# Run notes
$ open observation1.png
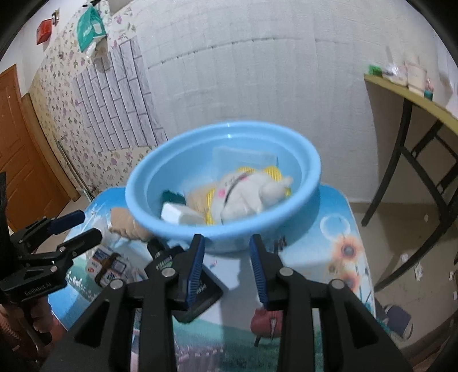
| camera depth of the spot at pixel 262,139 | 291 mm |
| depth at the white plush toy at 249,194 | 162 mm |
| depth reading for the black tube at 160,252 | 205 mm |
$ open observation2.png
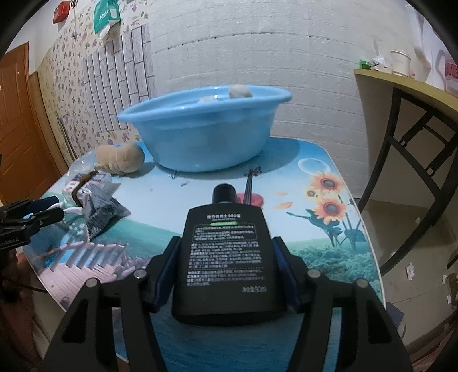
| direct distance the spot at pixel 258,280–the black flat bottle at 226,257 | 22 mm |
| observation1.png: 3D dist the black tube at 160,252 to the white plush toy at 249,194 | 136 mm |
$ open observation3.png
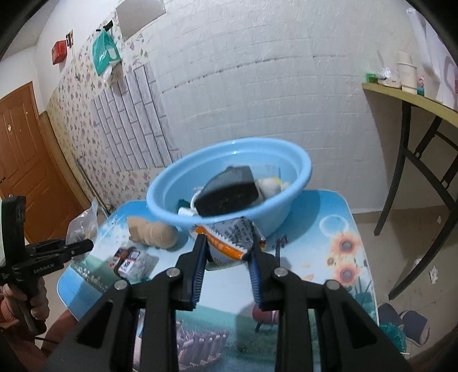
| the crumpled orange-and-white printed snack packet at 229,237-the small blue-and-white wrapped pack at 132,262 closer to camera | the crumpled orange-and-white printed snack packet |
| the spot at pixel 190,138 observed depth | 811 mm |
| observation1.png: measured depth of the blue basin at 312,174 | 161 mm |
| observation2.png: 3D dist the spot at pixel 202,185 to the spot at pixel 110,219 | 118 mm |
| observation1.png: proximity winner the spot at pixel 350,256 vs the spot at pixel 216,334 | the spot at pixel 216,334 |
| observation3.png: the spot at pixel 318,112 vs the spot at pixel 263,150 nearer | the spot at pixel 263,150 |
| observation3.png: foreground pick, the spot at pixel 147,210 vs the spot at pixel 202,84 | the spot at pixel 147,210 |
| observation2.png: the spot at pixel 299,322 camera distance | 81 mm |
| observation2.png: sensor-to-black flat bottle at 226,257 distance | 94 mm |
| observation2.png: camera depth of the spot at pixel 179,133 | 169 mm |
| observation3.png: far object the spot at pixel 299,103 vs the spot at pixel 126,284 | the spot at pixel 299,103 |
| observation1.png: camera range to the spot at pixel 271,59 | 472 mm |
